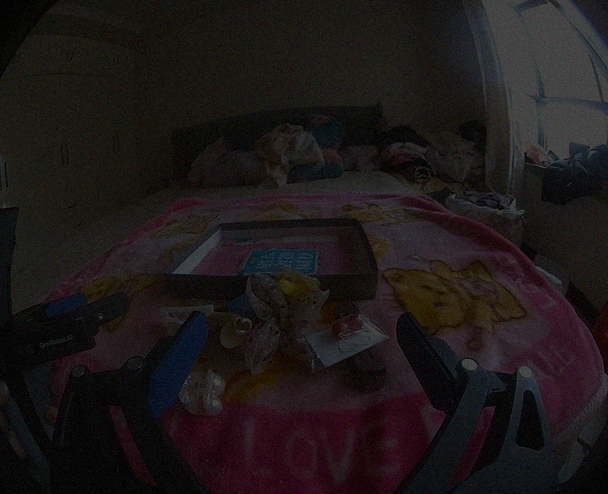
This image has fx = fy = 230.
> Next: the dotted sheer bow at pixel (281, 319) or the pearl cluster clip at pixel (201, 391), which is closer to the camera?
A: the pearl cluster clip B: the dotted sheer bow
A
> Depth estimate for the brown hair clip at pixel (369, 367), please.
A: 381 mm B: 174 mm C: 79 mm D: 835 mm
B
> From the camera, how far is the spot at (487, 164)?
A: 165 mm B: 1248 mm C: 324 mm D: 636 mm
B
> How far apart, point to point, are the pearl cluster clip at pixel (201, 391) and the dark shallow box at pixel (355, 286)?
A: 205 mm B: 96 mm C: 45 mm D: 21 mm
A
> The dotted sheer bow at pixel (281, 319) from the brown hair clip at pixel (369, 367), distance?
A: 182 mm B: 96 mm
B
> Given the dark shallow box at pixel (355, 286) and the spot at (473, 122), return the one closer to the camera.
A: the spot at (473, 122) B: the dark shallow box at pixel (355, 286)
B
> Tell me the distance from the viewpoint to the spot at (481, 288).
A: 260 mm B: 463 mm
A
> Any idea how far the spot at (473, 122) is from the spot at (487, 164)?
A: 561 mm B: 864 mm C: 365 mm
A
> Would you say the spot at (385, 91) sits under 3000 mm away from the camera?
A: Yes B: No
A
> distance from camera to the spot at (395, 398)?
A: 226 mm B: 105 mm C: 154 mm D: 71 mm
C
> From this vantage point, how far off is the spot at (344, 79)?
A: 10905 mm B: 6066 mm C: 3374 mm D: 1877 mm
D
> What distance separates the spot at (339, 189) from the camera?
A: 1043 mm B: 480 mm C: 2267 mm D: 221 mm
A
